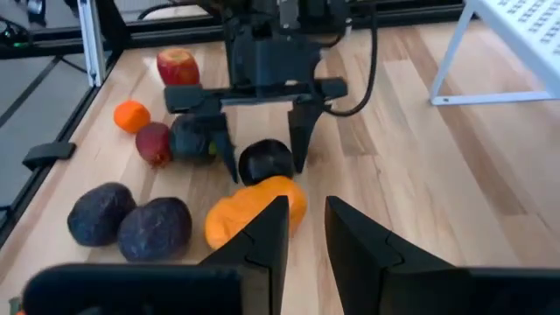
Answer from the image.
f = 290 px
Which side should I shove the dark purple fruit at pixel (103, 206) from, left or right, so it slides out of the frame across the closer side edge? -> right
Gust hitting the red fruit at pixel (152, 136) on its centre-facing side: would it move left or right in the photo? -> left
